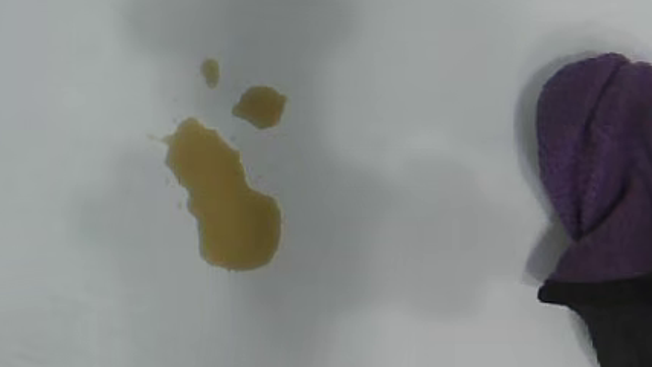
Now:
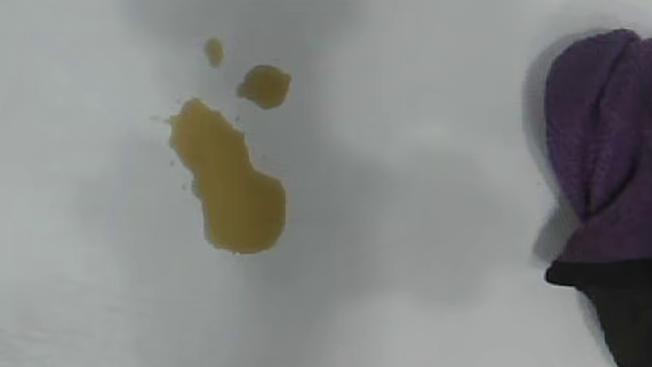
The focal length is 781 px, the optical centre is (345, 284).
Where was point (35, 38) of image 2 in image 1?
[33, 57]
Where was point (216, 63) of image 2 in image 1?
[212, 83]
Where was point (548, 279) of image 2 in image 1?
[541, 298]
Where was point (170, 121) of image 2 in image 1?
[166, 140]
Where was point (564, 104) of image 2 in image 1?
[555, 126]
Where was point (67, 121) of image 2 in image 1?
[64, 139]
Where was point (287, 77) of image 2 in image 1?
[283, 98]
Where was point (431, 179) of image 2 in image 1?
[425, 198]
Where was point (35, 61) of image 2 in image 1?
[32, 79]
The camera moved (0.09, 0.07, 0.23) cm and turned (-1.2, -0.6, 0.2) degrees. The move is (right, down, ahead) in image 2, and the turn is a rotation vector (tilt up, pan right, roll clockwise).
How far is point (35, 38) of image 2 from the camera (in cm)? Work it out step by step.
Match in image 1: (33, 57)
Lens distortion: small
Without the rotation = (33, 57) rotated by (1.2, 0.6, -0.2) degrees = (40, 41)
Disparity in x = 40 − 35 = 5 px, too small to triangulate
Estimated depth ≈ 37.8 cm
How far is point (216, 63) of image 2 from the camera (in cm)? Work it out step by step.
Match in image 1: (212, 83)
Lens distortion: small
Without the rotation = (212, 83) rotated by (1.2, 0.6, -0.2) degrees = (219, 66)
Disparity in x = 219 − 216 = 3 px, too small to triangulate
Estimated depth ≈ 34.6 cm
